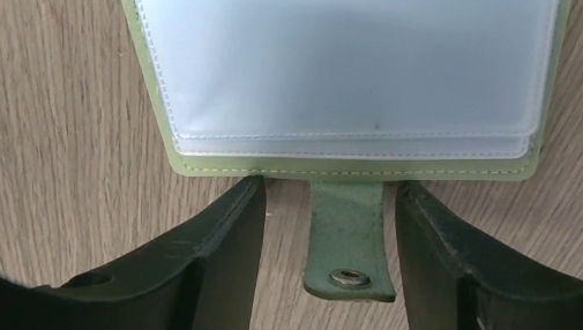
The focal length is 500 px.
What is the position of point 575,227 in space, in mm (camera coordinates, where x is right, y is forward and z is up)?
(87, 147, -20)

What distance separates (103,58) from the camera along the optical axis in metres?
0.138

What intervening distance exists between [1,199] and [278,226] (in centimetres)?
9.4

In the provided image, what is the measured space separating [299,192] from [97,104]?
0.210ft

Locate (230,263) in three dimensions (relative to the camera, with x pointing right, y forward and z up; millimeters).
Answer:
(-12, 103, -20)

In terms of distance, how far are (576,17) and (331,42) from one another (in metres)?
0.058

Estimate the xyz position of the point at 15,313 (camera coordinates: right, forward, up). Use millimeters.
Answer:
(-22, 42, -12)

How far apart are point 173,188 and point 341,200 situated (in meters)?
0.055

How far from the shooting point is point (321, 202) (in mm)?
144

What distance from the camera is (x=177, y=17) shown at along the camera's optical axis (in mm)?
118

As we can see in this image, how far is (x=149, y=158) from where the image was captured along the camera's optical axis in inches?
6.16

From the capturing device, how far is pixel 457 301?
7.2 cm

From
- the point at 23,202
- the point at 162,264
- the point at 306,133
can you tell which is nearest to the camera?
the point at 162,264

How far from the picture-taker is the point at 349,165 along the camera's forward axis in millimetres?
136

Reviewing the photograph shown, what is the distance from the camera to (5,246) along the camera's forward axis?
0.192 metres

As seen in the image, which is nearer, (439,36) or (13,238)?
(439,36)

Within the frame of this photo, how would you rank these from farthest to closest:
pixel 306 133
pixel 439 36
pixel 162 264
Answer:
pixel 306 133
pixel 439 36
pixel 162 264

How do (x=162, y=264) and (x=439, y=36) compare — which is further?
(x=439, y=36)

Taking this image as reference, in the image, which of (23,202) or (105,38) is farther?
(23,202)

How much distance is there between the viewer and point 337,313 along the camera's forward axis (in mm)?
187

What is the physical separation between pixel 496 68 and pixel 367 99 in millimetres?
32

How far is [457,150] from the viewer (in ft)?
0.417

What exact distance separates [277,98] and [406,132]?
1.34 inches
